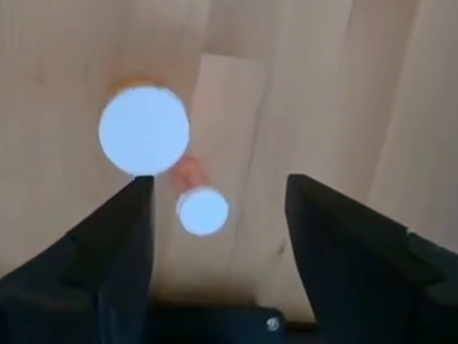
Q1. Relative to the gripper, how far over to the left or right is the white cap @ <143, 120>? Round it.
A1. 3 cm to the left, approximately.

Q2. How far away does the white cap @ <143, 120> sit from the point where this was shot? Round it.
A2. The white cap @ <143, 120> sits about 22 cm away.

